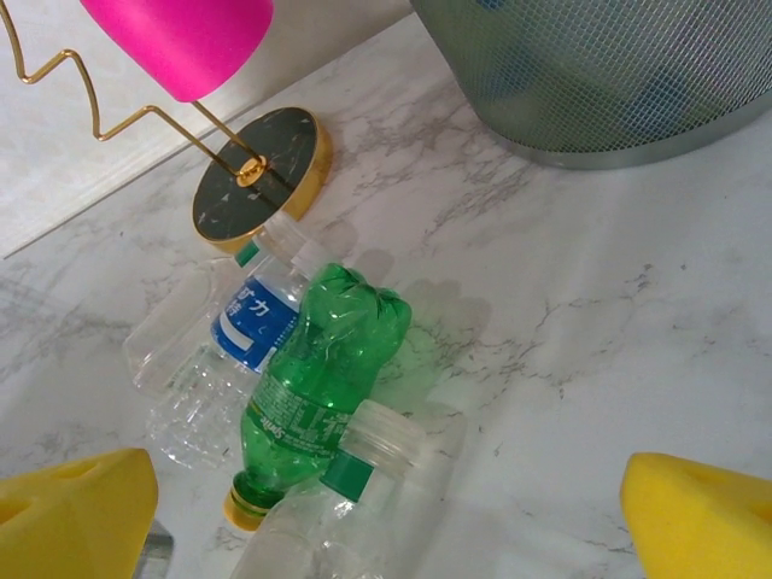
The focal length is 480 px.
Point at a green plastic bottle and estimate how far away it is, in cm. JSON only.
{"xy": [317, 379], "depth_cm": 25.0}
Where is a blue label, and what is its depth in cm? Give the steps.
Location: (256, 322)
Opposite edges: (230, 354), (276, 298)
Size in the image = √((276 - 230)² + (354 - 298)²) = 72 px
Real size ≈ 4.4 cm
Depth = focal length × real size / size in the image = 480 × 4.4 / 72 = 29.3 cm
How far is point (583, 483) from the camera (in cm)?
21.7
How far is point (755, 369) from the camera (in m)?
0.203
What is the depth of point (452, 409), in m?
0.264
